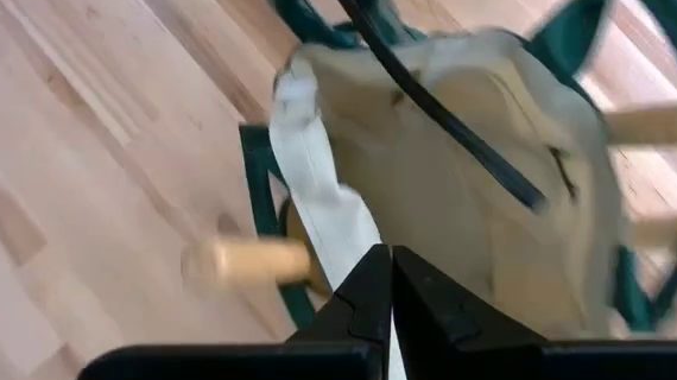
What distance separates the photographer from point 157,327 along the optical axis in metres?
0.304

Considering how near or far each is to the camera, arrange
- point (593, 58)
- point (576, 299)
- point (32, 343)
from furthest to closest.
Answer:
point (32, 343)
point (593, 58)
point (576, 299)

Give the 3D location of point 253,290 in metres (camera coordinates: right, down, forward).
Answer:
(-0.065, 0.077, 0.300)

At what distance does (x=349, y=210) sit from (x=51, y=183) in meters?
0.273

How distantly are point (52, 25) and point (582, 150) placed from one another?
0.392 m

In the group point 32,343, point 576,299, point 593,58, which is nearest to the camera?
point 576,299

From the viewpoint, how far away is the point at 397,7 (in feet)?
0.988

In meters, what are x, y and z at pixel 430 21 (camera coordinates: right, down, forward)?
(0.073, -0.132, 0.298)

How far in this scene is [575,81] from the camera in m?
0.143

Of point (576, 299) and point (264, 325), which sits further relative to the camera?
point (264, 325)

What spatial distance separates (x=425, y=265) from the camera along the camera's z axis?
0.289 feet

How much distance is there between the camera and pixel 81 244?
313 millimetres

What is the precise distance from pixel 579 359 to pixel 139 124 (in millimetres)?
339

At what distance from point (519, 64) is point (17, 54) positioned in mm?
381

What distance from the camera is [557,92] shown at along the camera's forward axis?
14.7 centimetres

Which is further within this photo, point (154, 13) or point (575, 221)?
point (154, 13)

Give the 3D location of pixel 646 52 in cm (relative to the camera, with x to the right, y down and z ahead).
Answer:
(23.9, -10.6, 28.3)

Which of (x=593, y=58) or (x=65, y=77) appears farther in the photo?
(x=65, y=77)

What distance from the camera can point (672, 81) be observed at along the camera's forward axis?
28.1 cm

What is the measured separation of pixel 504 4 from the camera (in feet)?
0.965

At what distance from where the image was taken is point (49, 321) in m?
0.312

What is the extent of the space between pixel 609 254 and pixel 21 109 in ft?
1.355

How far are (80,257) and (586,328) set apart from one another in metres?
0.346
